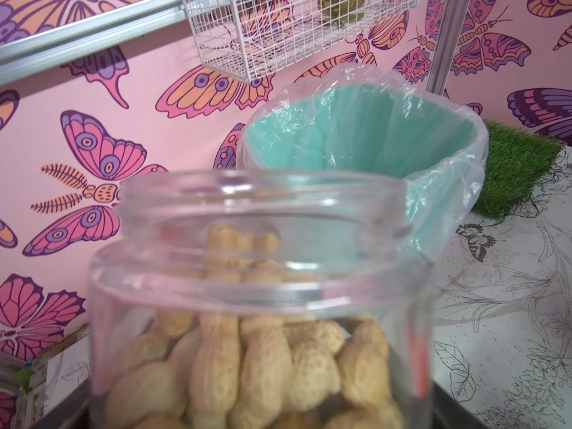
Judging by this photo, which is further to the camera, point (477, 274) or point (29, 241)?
point (477, 274)

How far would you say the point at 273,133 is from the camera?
13.45 inches

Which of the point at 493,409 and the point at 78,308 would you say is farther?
the point at 78,308

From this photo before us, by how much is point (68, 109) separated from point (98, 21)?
0.114m

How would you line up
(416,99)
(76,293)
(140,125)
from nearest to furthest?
1. (416,99)
2. (140,125)
3. (76,293)

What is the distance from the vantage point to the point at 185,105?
1.255 ft

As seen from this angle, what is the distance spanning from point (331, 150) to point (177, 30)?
29.0cm

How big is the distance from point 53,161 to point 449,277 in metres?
0.629

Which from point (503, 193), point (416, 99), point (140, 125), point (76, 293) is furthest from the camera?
point (503, 193)

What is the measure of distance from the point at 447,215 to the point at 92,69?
0.443 meters

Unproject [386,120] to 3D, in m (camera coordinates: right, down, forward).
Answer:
(0.130, -0.117, 0.331)

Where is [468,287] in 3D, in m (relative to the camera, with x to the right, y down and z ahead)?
(0.282, 0.107, 0.413)

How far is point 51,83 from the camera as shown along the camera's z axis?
0.273 meters

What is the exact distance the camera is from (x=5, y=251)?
316 mm

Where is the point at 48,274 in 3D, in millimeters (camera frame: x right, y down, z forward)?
(-403, 95, 367)

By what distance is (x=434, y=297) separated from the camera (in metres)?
0.407

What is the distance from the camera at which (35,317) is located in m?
0.387

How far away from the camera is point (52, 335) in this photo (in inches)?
16.58

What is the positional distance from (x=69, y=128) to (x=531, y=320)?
68.7 centimetres

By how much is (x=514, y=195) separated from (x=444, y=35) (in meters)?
0.452

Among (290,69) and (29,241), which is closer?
(29,241)

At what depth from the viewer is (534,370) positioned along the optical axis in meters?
0.337

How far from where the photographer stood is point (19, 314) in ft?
1.204
